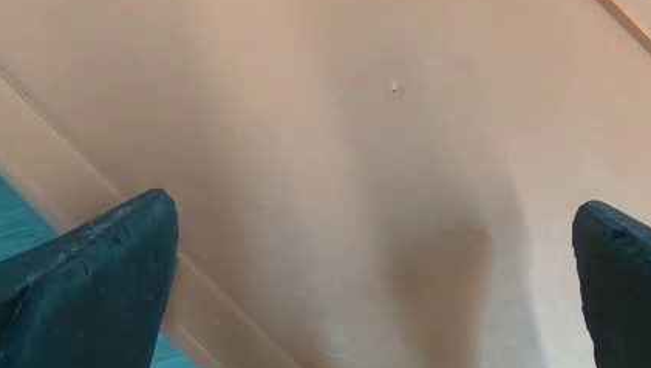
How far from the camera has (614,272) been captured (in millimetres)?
118

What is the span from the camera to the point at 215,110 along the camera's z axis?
0.530ft

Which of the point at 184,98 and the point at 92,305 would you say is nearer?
the point at 92,305

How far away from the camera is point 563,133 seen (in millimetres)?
176

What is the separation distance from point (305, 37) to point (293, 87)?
14 mm

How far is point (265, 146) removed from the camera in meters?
0.162

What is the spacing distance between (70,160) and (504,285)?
10.7 cm

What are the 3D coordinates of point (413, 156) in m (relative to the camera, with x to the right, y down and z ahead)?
(0.022, -0.007, 0.168)

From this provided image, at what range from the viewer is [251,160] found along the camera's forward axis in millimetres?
161

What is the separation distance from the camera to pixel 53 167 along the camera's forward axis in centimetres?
15.1

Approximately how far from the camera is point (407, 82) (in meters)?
0.171

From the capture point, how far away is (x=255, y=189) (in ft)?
0.525

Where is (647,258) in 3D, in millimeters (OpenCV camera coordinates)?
(51, 12, 104)

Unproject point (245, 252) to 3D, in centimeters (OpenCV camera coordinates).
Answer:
(-1.8, 1.6, 15.7)

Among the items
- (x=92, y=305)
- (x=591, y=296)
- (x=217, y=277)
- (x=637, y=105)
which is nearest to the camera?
(x=92, y=305)

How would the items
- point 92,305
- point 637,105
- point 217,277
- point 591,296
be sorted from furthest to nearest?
1. point 637,105
2. point 217,277
3. point 591,296
4. point 92,305

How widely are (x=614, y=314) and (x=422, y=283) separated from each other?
0.172 ft

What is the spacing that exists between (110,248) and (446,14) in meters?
0.106

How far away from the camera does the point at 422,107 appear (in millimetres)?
170

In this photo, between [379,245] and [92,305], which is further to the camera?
[379,245]

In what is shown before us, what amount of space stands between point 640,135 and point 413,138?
0.066 metres

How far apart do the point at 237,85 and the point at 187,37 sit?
1.7 cm

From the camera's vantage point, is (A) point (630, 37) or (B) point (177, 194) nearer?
(B) point (177, 194)
